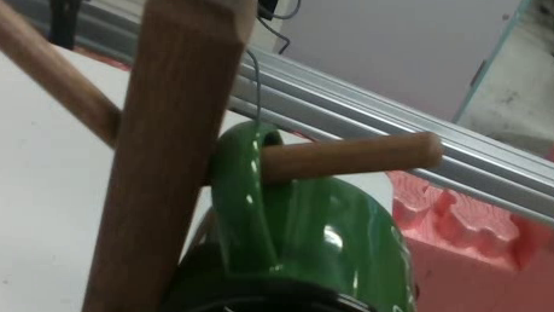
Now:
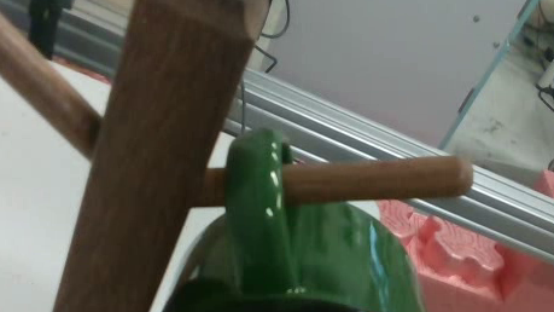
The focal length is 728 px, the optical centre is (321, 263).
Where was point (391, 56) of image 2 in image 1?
[402, 32]
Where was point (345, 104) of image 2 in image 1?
[358, 82]
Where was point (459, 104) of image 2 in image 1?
[471, 77]
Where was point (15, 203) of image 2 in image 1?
[46, 189]
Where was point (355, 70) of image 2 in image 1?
[367, 48]
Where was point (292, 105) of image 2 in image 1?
[305, 85]
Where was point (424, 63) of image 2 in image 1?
[434, 38]
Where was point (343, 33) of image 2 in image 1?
[353, 11]
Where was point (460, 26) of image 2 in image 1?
out of view
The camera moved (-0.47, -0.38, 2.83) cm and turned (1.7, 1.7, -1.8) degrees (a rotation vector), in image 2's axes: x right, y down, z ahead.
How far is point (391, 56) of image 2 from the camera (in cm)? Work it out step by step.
Same point in image 1: (402, 32)
Lens distortion: small
Corrected for the turn = (402, 32) rotated by (-1.7, -1.7, 1.8) degrees = (386, 58)
Disparity in x = 386 - 391 = -5 px, too small to triangulate
Depth by eye ≈ 110.8 cm
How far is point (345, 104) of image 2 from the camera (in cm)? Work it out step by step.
Same point in image 1: (358, 82)
Lens distortion: small
Corrected for the turn = (358, 82) rotated by (-1.7, -1.7, 1.8) degrees = (341, 106)
Disparity in x = 341 - 345 = -4 px, too small to triangulate
Depth by eye ≈ 116.1 cm
